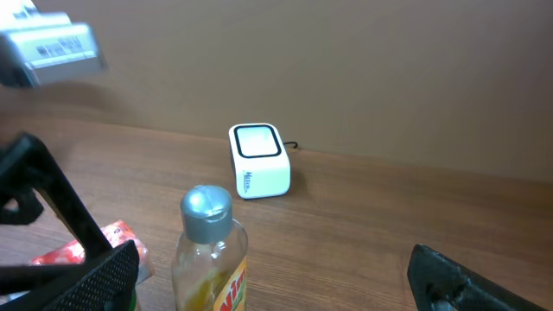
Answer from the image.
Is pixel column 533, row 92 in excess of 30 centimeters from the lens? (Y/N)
Y.
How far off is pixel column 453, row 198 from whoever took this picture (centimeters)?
48.6
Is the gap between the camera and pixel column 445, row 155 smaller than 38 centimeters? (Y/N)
N.
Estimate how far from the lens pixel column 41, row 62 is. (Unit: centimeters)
13.2
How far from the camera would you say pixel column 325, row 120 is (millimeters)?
606
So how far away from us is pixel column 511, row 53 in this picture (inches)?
18.7
